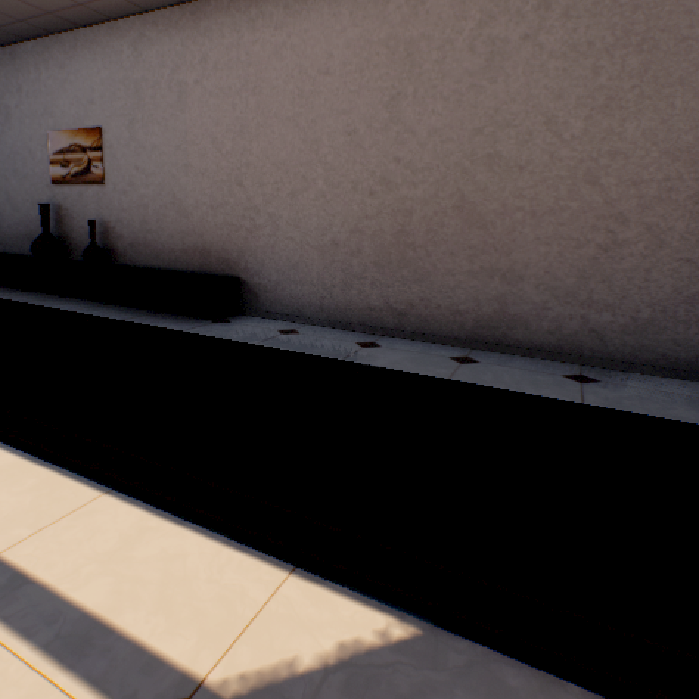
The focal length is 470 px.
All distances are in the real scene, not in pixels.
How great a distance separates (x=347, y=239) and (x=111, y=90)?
3.30 meters

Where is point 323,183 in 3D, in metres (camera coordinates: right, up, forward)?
(-0.24, 1.50, 4.10)

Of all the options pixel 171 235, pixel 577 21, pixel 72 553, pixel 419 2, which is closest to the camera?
pixel 72 553

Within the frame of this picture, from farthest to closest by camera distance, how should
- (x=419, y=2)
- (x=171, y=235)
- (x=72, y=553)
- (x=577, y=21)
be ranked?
(x=171, y=235) > (x=419, y=2) > (x=577, y=21) > (x=72, y=553)

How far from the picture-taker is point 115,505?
1.57 meters

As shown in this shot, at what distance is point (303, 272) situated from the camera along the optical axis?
4.38 m

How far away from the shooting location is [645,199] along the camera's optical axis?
324 cm

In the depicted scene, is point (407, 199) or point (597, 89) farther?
point (407, 199)

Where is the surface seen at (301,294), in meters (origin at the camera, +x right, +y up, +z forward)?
(-0.47, 0.55, 4.44)

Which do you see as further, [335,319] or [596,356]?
[335,319]

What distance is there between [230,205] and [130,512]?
143 inches

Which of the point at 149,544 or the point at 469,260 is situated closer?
the point at 149,544

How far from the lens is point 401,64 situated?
3.62m

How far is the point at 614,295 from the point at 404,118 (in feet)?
6.72

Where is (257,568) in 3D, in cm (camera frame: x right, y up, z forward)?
(-26, -60, 135)

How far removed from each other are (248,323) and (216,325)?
0.30 metres

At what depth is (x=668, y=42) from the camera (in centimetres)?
299

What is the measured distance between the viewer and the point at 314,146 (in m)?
4.05

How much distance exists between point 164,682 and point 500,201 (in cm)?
349

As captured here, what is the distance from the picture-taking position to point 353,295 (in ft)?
13.9

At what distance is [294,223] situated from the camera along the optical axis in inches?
169

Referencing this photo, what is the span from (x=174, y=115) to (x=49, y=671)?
16.0ft

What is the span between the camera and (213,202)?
4615mm
